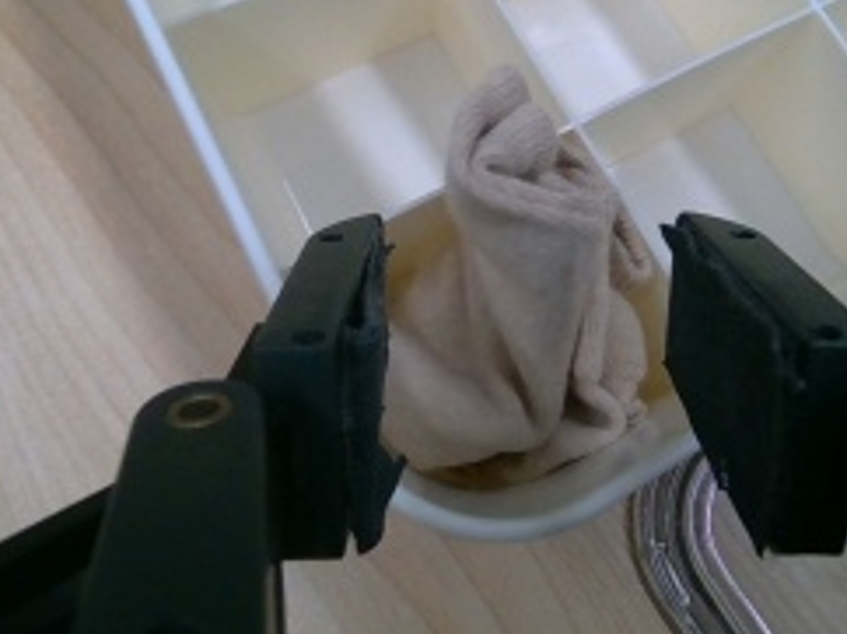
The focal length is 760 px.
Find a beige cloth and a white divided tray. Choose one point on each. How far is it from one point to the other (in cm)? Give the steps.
Beige cloth: pixel (519, 345), depth ≈ 13.2 cm
White divided tray: pixel (845, 5), depth ≈ 17.5 cm
Gap across the image ≈ 10.6 cm
Depth gap = 17.5 − 13.2 = 4.3 cm
Total distance = √(gap across the image² + depth gap²) = √(10.6² + 4.3²) = 11.4 cm
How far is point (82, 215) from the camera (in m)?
0.193
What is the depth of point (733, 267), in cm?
8.4
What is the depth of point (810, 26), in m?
0.171
